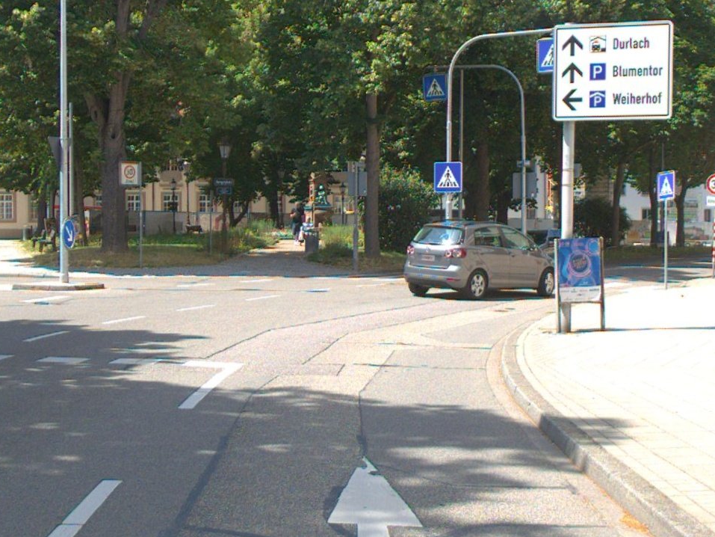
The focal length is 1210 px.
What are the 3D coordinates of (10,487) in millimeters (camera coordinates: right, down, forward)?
(-2062, 1238, 7160)

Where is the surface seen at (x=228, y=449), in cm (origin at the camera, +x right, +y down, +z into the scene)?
(-91, 122, 858)

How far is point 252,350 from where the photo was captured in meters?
15.1

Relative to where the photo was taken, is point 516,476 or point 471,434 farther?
point 471,434

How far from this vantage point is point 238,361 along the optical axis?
13.8 metres

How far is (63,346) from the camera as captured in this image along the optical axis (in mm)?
15105

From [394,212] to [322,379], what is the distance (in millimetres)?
34919

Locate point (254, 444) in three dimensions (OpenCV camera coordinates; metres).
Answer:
(-0.73, 1.18, 8.50)

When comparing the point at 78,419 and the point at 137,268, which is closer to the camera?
the point at 78,419

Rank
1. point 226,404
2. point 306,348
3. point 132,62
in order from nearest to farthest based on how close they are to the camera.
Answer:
point 226,404, point 306,348, point 132,62

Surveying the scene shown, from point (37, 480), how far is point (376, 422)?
311 centimetres

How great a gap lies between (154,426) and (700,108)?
192 feet

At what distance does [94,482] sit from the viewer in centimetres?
731

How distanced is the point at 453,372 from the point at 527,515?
22.1 feet

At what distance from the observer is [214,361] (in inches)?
537

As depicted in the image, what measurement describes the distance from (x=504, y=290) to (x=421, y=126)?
20.9 metres

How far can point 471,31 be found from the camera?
39124 millimetres

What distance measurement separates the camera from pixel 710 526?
5967 millimetres

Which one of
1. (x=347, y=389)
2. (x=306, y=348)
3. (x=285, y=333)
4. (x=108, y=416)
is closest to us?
(x=108, y=416)

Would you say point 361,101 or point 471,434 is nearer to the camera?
point 471,434

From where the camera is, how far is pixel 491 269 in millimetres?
25850

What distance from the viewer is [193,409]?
10163 millimetres

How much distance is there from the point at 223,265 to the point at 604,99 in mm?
22152
